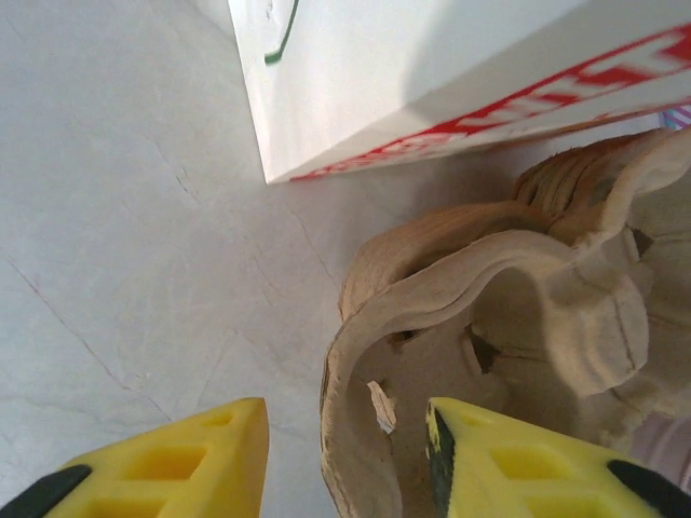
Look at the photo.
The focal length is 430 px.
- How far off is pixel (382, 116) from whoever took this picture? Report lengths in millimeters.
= 95
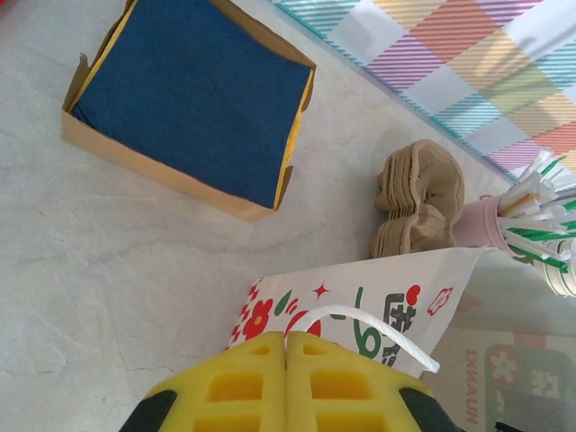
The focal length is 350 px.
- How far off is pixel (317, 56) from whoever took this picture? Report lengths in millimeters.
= 523
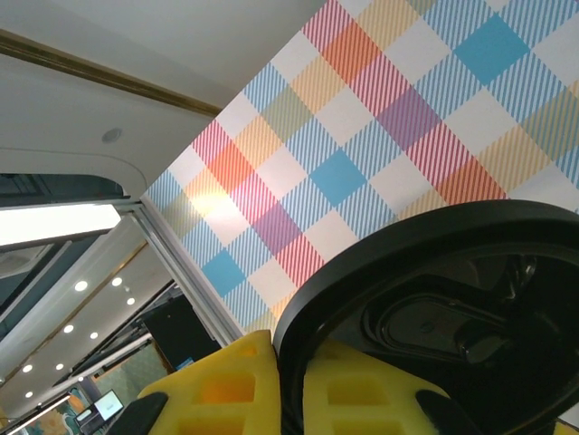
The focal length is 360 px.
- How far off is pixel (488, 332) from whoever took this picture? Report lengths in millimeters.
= 103
